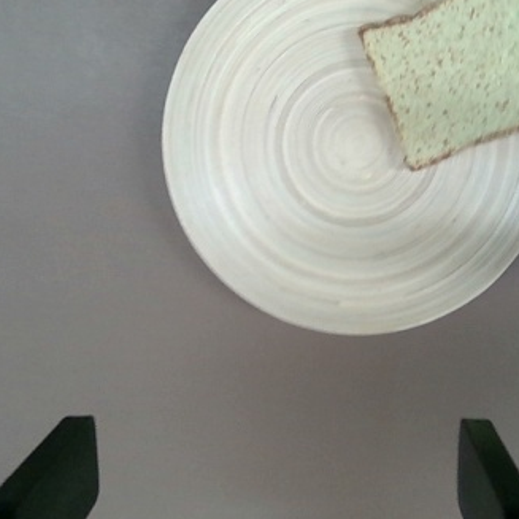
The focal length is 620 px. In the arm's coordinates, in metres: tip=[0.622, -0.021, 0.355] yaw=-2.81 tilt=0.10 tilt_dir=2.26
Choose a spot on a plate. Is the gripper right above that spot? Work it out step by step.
Plate: pixel (311, 199)
Going straight down, the gripper lands at: (288, 223)
Offset right in the picture ≈ 0.019 m
Offset up in the picture ≈ 0.019 m
Picture right, in the arm's axes = (cos(yaw), sin(yaw)) = (cos(-2.81), sin(-2.81)) = (-0.946, -0.326)
Picture up, in the arm's axes = (-sin(yaw), cos(yaw)) = (0.326, -0.946)
Move = offset right · picture right + offset up · picture up = 0.019 · (-0.946, -0.326) + 0.019 · (0.326, -0.946) = (-0.012, -0.024) m
Goal = tip + move = (0.622, -0.021) + (-0.012, -0.024) = (0.610, -0.045) m
Distance to move = √((-0.012)² + (-0.024)²) = 0.027 m
Lined up (within 0.02 m)? 0.027 ≥ 0.02, so no
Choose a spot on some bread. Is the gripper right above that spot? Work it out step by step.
Bread: pixel (478, 69)
Going straight down, the gripper lands at: (288, 223)
Offset right in the picture ≈ 0.141 m
Offset up in the picture ≈ 0.118 m
Picture right, in the arm's axes = (cos(yaw), sin(yaw)) = (cos(-2.81), sin(-2.81)) = (-0.946, -0.326)
Picture up, in the arm's axes = (-sin(yaw), cos(yaw)) = (0.326, -0.946)
Move = offset right · picture right + offset up · picture up = 0.141 · (-0.946, -0.326) + 0.118 · (0.326, -0.946) = (-0.095, -0.158) m
Goal = tip + move = (0.622, -0.021) + (-0.095, -0.158) = (0.527, -0.179) m
Distance to move = √((-0.095)² + (-0.158)²) = 0.184 m
Lined up (within 0.02 m)? 0.184 ≥ 0.02, so no
